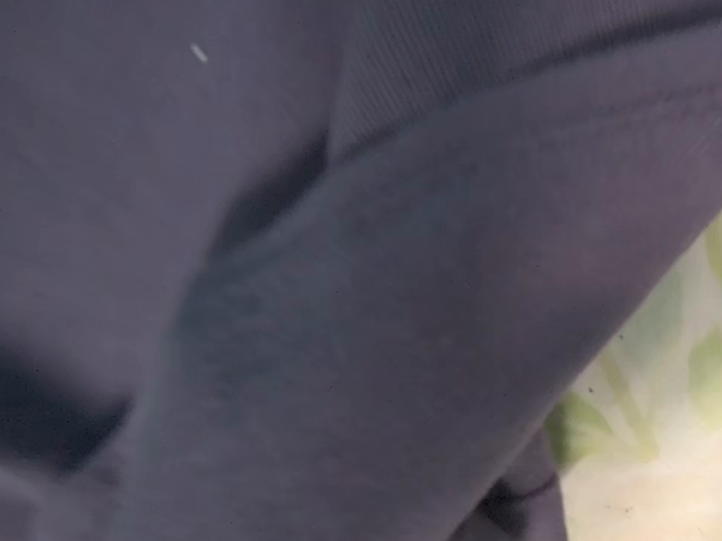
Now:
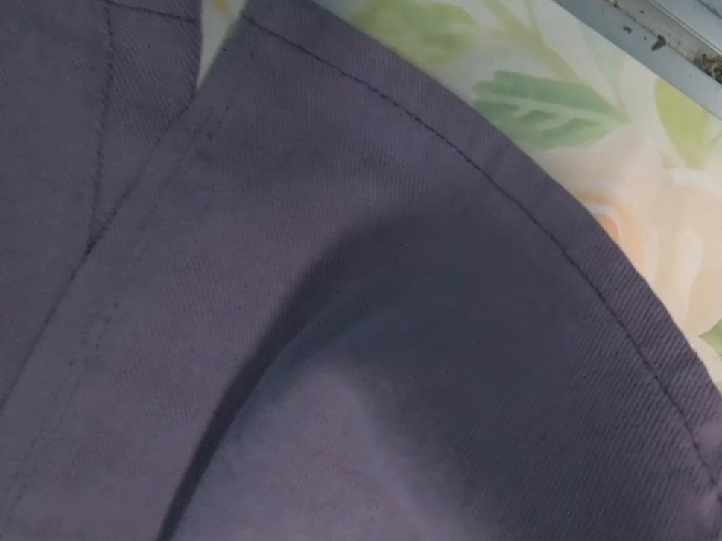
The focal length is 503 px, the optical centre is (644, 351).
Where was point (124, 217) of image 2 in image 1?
out of view
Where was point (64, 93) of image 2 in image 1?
out of view
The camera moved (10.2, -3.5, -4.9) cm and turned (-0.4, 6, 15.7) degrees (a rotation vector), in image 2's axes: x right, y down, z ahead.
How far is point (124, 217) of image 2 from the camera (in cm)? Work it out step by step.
Match in image 1: out of view, so can't triangulate
Depth by eye ≈ 14.9 cm
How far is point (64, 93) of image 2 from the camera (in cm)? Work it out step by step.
Match in image 1: out of view, so can't triangulate
Depth by eye ≈ 14.3 cm
